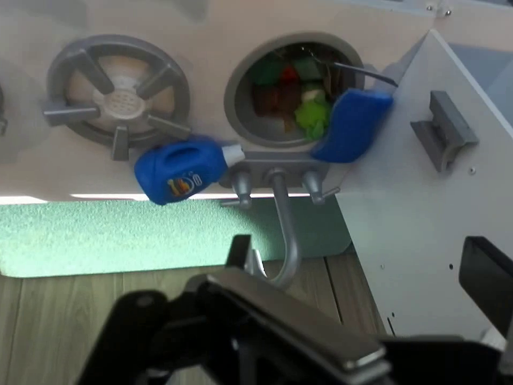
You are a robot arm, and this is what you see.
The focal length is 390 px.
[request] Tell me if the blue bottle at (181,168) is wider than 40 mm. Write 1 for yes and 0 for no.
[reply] 1
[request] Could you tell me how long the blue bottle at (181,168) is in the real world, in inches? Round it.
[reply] 5 in.
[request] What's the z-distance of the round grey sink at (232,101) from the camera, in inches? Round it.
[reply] 16 in.
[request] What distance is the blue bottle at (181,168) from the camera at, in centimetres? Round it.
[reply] 42 cm.
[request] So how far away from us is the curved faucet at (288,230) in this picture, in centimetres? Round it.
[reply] 47 cm.
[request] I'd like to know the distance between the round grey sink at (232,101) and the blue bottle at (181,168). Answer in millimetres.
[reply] 89 mm.
